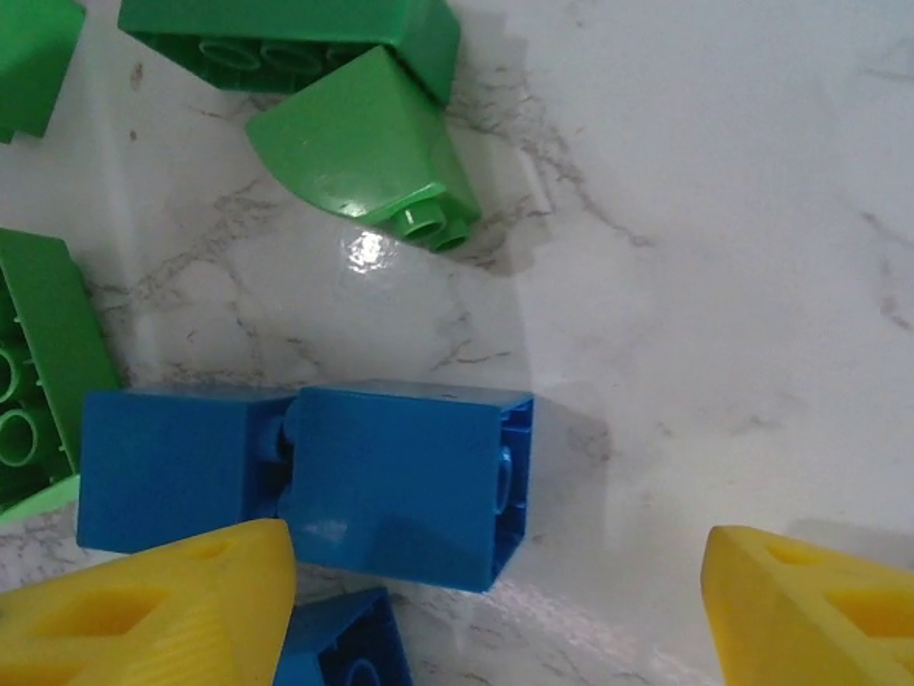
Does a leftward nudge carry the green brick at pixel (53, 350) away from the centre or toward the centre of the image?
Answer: away from the centre
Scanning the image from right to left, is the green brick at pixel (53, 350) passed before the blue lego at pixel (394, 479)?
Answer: no
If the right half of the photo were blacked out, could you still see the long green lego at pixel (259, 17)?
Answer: yes
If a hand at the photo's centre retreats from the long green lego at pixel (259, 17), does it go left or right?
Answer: right
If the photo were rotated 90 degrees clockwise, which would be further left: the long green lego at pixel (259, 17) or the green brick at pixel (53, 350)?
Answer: the green brick
